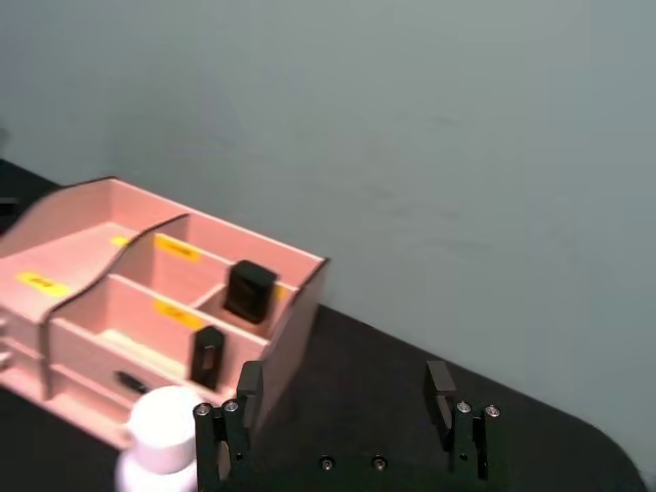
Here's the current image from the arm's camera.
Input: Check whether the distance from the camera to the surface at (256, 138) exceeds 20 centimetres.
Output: Yes
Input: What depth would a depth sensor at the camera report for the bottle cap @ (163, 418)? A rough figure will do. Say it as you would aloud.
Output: Twenty centimetres
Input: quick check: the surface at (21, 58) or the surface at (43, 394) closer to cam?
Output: The surface at (43, 394)
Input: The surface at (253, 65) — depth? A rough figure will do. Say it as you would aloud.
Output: Fifty-three centimetres
